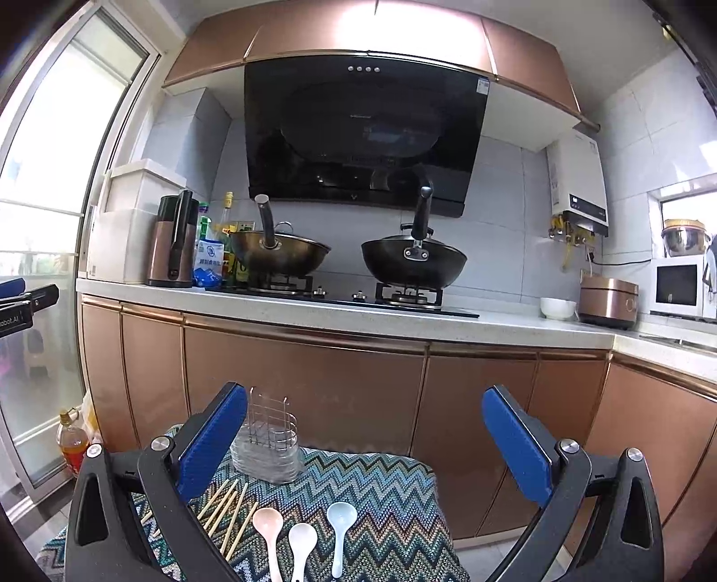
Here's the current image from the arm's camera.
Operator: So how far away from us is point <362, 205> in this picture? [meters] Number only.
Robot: 1.103
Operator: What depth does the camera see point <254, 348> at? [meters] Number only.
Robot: 0.560
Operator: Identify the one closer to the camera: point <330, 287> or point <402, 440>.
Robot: point <402, 440>
